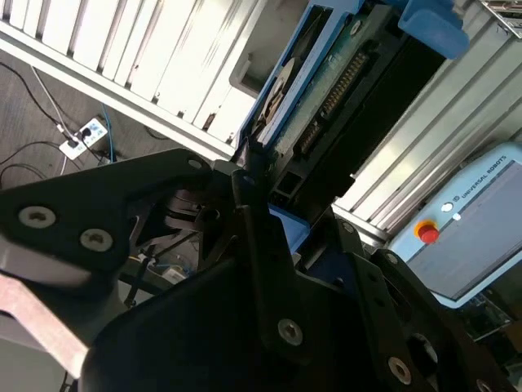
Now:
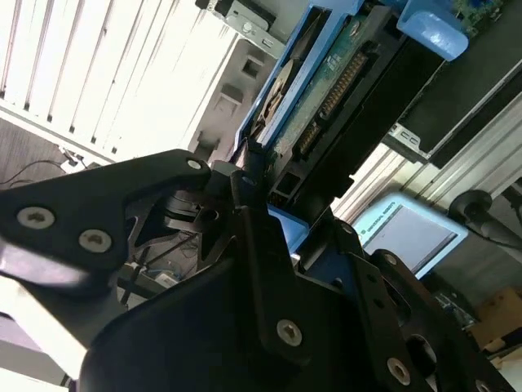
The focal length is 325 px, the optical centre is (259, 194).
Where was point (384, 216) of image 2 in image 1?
[488, 176]
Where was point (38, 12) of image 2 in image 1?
out of view
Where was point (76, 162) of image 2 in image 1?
[76, 143]
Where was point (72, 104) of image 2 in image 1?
[71, 13]
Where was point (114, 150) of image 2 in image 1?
[129, 85]
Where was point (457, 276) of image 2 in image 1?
hidden
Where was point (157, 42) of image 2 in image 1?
out of view
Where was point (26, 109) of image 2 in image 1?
[6, 21]
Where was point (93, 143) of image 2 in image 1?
[100, 74]
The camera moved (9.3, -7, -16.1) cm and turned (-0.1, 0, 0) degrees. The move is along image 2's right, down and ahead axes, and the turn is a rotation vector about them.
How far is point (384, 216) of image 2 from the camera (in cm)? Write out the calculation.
In image 1: (488, 176)
Lens distortion: small
Without the rotation = (488, 176) rotated by (0.1, 0, 0) degrees = (488, 175)
Disparity in x = 488 - 384 = 104 px
Pixels from centre = 488 - 259 = 229 px
Depth = (focal length * move right - pixels from centre * move ahead) / disparity = (325 * 9.3 - 229 * (-16.1)) / 104 = (3022.5 - (-3686.9)) / 104 = 6709.4 / 104 = 64.5 cm
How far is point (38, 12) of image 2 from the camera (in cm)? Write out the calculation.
In image 1: out of view, so can't triangulate
Depth ≈ 48.7 cm
